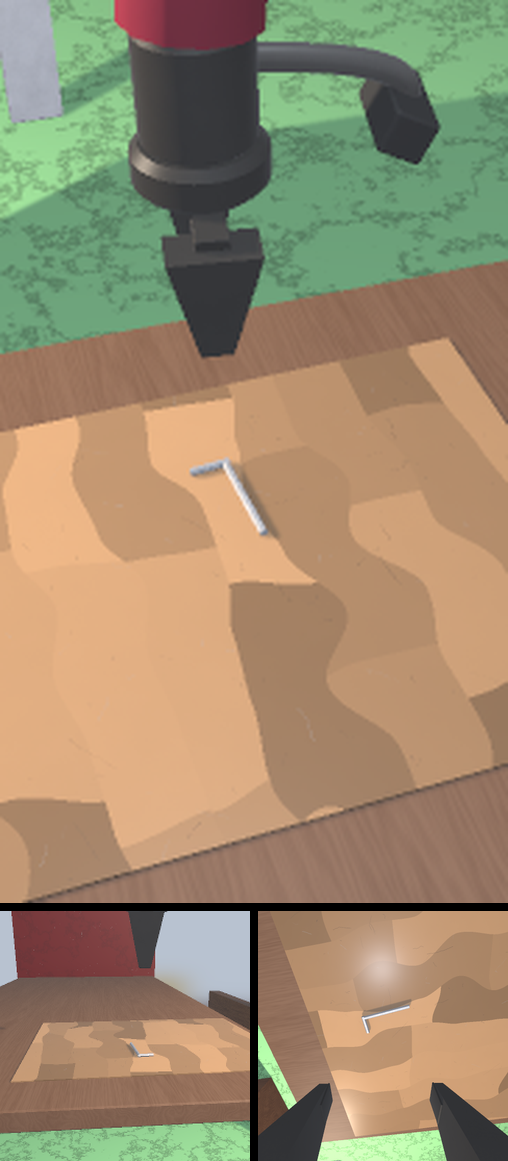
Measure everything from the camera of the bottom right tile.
- How far in front of the tool tip does the hex key sit along the gripper's axis, ignoring sideways offset? Reply in plain English.
- The along-axis distance from the fingertips to the hex key works out to 0.137 metres.
- Vertical offset of the hex key w.r.t. gripper axis, gripper frame. Reply in plain English.
- In the eye-in-hand camera, the up/down gap between the gripper's aim and the hex key is 0.011 metres up.
